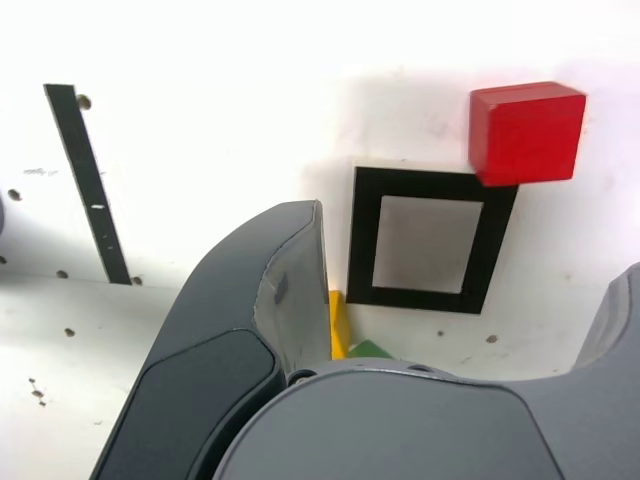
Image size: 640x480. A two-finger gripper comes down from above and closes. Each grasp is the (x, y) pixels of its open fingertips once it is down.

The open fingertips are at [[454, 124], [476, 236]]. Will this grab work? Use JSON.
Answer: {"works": false, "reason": "slips"}

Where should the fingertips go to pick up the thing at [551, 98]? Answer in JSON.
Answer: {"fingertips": [[472, 184], [558, 59]]}

